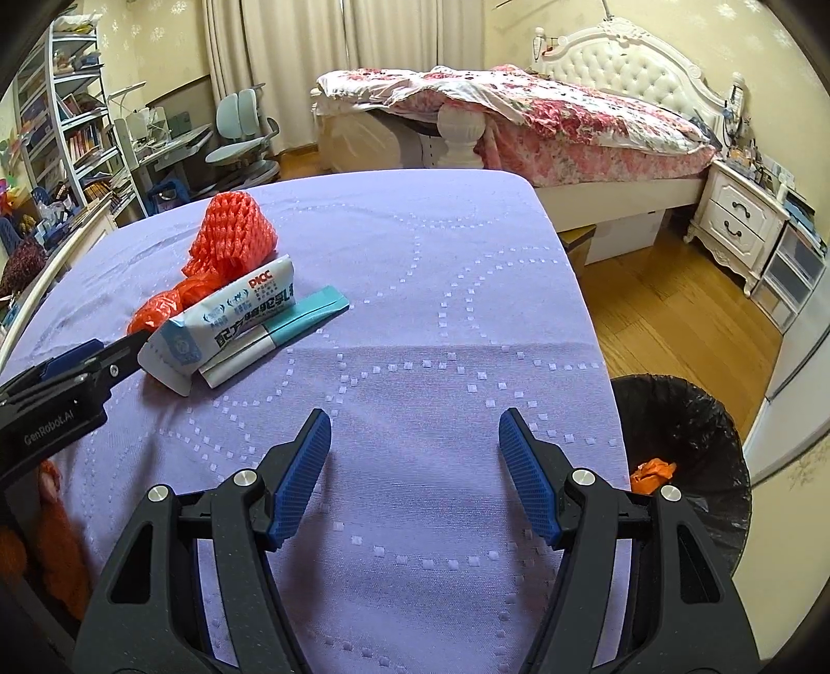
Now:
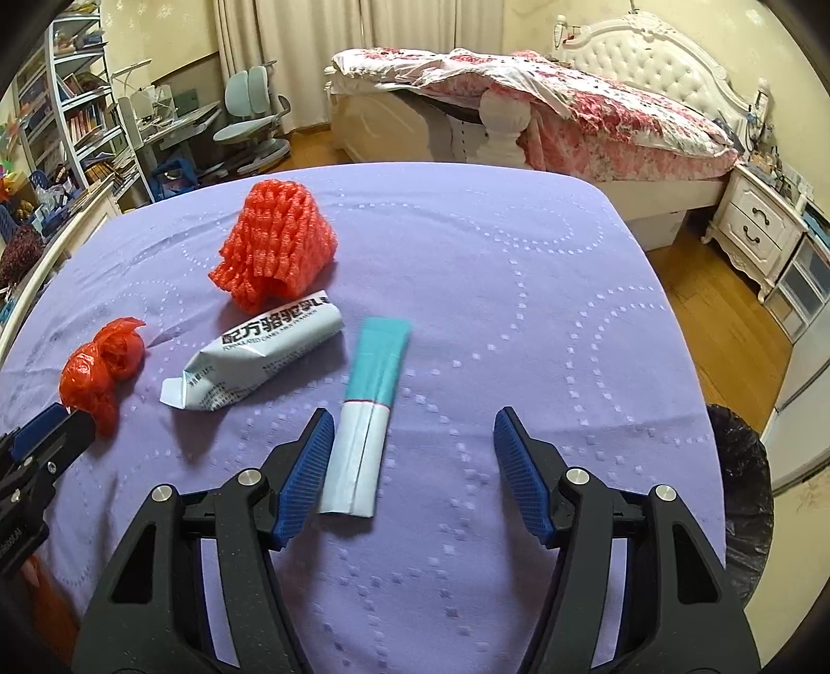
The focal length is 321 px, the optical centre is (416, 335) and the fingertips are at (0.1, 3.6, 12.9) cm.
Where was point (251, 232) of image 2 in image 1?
[212, 231]
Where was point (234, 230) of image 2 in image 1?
[200, 232]
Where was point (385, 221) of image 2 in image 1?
[324, 219]
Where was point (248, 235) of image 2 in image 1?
[210, 234]
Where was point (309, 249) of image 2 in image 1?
[255, 236]
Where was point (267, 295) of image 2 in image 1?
[227, 274]
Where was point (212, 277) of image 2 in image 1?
[185, 270]
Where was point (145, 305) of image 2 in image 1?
[140, 291]
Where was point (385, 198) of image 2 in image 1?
[328, 201]
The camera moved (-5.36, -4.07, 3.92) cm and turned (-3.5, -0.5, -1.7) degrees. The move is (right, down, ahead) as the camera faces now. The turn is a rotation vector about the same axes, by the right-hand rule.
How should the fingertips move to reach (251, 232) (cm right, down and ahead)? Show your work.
Match in image 1: (212, 231)
Lens distortion: too large to triangulate
Estimated depth: about 14.1 cm
Right of the camera: about -8.4 cm
Down from the camera: about -5.2 cm
Offset = (right, down, depth) - fingertips = (-8.4, -5.2, 14.1) - (0.1, 3.6, 12.9) = (-8.5, -8.8, 1.2) cm
Between the fingers? no
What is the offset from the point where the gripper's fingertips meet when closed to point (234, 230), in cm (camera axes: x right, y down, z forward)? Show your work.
Match in image 1: (200, 232)
Lens distortion: too large to triangulate
Estimated depth: about 14.9 cm
Right of the camera: about -10.0 cm
Down from the camera: about -5.8 cm
Offset = (right, down, depth) - fingertips = (-10.0, -5.8, 14.9) - (0.1, 3.6, 12.9) = (-10.1, -9.4, 2.0) cm
Between the fingers? no
